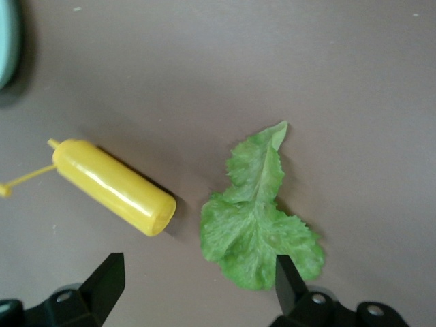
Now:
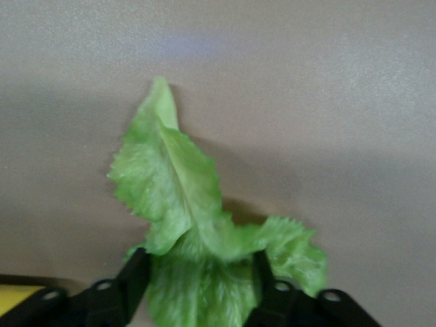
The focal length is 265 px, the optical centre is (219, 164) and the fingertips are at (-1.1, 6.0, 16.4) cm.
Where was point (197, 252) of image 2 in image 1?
[248, 214]
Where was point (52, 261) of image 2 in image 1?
[181, 185]
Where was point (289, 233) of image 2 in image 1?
[301, 232]
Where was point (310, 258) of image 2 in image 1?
[313, 252]
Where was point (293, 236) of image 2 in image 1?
[303, 235]
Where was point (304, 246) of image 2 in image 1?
[311, 243]
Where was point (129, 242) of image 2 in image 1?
[212, 188]
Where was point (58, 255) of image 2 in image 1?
[184, 183]
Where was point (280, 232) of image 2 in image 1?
[296, 228]
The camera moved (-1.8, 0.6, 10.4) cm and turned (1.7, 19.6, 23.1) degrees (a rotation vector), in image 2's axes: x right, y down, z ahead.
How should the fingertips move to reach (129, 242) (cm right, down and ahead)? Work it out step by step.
Same point in image 1: (212, 188)
Lens distortion: small
With the camera's turn undone = (212, 188) rotated by (-1.7, -19.6, -23.1) degrees = (132, 217)
Shift in y = 217 - 242 = -25 px
Pixels from centre = 217 - 164 = 53 px
Depth = (focal length * move down - pixels from centre * move ahead) / shift = (265 * 0.6 - 53 * 10.4) / (-25) = (159 - 551.2) / (-25) = -392.2 / (-25) = 15.7 cm
Right of the camera = (x - centre x) * depth / focal length = (129 - 219) * 15.7 / 265 = -5.3 cm
Down from the camera = (y - centre y) * depth / focal length = (242 - 164) * 15.7 / 265 = 4.6 cm
Offset = (right, down, depth) - fingertips = (-5.3, 4.6, 15.7) - (-1.1, 6.0, 16.4) = (-4.2, -1.4, -0.7) cm
If I closed now, would that point be between the fingertips? maybe
